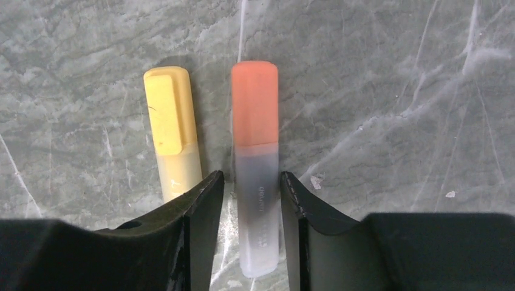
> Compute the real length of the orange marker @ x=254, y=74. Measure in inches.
4.7in
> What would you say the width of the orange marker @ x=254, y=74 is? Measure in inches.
0.9in
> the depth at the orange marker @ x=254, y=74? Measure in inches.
4.9in
